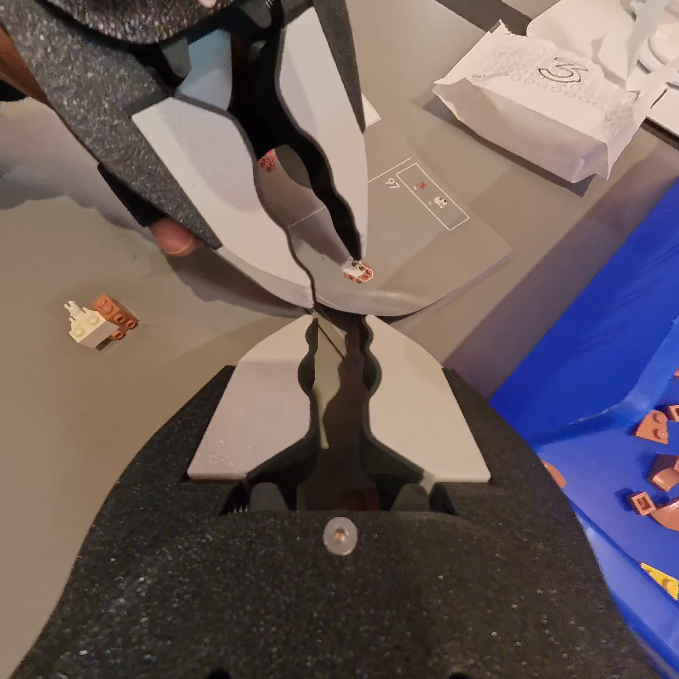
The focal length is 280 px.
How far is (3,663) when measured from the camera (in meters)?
0.114

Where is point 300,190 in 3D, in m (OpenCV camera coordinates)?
(-0.025, -0.098, 0.187)

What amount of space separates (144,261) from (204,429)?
0.480 ft

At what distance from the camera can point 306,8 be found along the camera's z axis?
9.4cm

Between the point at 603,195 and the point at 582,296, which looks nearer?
the point at 582,296

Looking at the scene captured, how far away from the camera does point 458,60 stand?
0.772 ft

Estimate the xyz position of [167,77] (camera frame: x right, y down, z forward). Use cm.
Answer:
(-5.1, -7.8, 8.5)

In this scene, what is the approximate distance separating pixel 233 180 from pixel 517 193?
192mm

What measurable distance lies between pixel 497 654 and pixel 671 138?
13.87 inches

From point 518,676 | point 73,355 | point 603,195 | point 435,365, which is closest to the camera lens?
point 518,676

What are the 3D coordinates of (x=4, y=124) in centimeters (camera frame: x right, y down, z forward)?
(-23.3, -15.0, 19.8)

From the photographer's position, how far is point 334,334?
159 millimetres

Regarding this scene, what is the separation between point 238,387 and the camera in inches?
3.35

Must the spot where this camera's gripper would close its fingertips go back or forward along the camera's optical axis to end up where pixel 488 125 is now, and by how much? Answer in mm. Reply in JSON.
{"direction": "forward", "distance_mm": 55}

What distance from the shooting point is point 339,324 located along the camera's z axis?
162 millimetres

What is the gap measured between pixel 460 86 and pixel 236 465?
0.261m

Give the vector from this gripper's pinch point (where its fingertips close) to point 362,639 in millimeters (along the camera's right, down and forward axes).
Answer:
(3, 51, -105)

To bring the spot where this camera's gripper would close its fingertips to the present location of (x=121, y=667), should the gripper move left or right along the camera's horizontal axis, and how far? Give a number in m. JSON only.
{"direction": "left", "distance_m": 0.028}

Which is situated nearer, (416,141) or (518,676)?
(518,676)

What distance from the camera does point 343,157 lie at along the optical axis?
0.119 m

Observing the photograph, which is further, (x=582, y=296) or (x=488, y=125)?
(x=488, y=125)

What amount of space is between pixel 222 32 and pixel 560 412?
154mm

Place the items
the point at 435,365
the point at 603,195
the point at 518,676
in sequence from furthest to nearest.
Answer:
1. the point at 603,195
2. the point at 435,365
3. the point at 518,676

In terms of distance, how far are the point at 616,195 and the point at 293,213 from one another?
224mm

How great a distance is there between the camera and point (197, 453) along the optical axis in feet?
0.219

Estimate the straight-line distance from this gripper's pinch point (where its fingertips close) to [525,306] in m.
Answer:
0.115

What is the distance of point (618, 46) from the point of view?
242 millimetres
